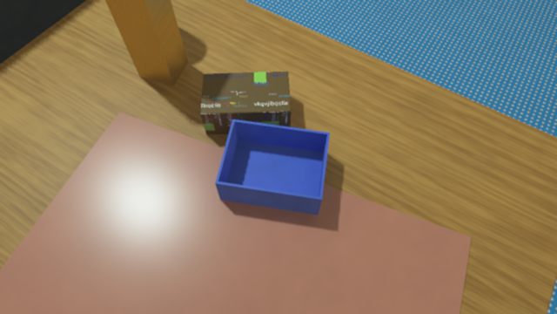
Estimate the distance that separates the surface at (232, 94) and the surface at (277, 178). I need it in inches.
About 4.3 in
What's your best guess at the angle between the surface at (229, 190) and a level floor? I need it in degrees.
About 90 deg
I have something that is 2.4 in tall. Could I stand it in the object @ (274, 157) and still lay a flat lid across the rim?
No
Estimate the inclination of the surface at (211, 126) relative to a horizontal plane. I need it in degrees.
About 90 deg
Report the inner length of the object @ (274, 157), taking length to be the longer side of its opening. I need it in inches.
About 4.1 in
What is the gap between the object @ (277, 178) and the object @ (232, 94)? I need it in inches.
About 0.3 in
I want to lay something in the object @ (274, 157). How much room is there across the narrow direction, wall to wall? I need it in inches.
About 3.0 in
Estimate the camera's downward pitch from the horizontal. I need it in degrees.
About 60 deg
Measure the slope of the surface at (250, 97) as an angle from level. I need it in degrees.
About 0 deg
